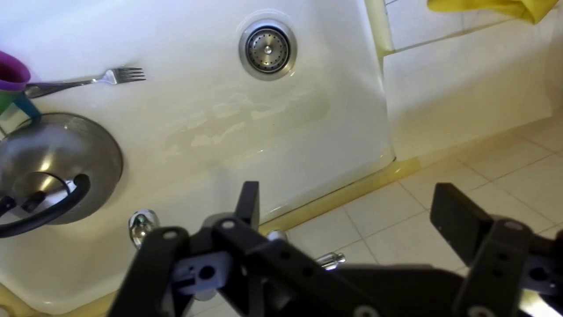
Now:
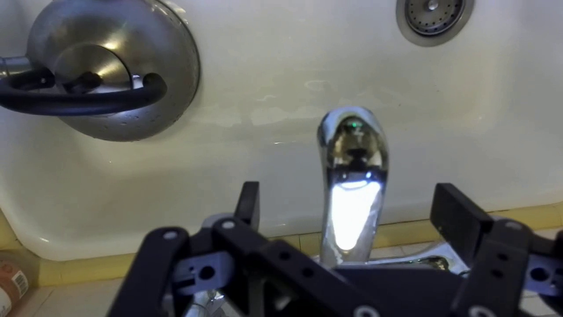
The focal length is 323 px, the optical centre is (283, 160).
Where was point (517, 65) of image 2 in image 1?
[340, 75]
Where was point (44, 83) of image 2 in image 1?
[9, 207]
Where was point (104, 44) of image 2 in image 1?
[40, 169]
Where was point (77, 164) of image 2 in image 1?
[56, 241]
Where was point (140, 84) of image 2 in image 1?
[73, 184]
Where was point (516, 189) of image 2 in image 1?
[358, 166]
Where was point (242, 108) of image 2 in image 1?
[161, 163]
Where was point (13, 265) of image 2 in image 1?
out of view
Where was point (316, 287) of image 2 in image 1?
on the gripper
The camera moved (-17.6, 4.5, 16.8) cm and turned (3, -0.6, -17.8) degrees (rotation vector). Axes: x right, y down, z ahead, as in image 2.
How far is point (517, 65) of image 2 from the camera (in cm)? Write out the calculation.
In image 1: (340, 75)
Lens distortion: small
Without the rotation = (340, 75) rotated by (-3, 0.6, 17.8) degrees = (363, 114)
Parallax in x = 363 - 517 = -154 px
Pixels from centre = 363 - 283 = 80 px
Depth = (focal length · move right - pixels from centre · move ahead) / parallax = (323 · (-17.6) - 80 · 16.8) / (-154) = (-5684.8 - 1344) / (-154) = -7028.8 / (-154) = 45.6 cm
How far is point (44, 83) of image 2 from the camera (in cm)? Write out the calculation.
In image 1: (9, 207)
Lens distortion: small
Without the rotation = (9, 207) rotated by (-3, 0.6, 17.8) degrees = (10, 138)
Parallax in y = 138 - 83 = 55 px
Pixels from centre = 138 - 160 = -22 px
Depth = (focal length · move down - pixels from centre · move ahead) / parallax = (323 · 4.5 - (-22) · 16.8) / 55 = (1453.5 - (-369.6)) / 55 = 1823.1 / 55 = 33.1 cm
